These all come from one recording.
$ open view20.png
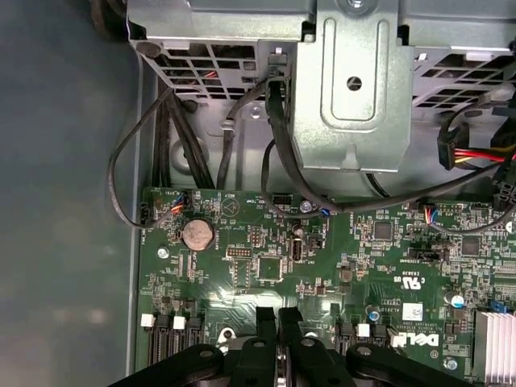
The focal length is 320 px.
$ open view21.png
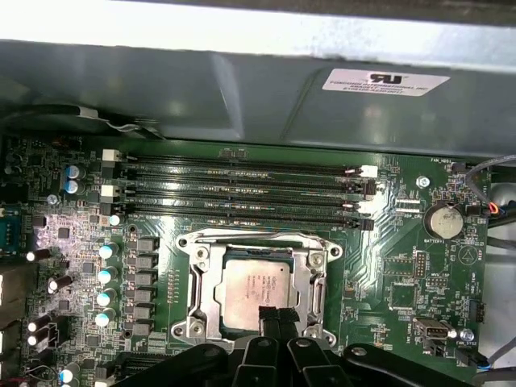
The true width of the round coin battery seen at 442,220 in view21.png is 0.023 metres.
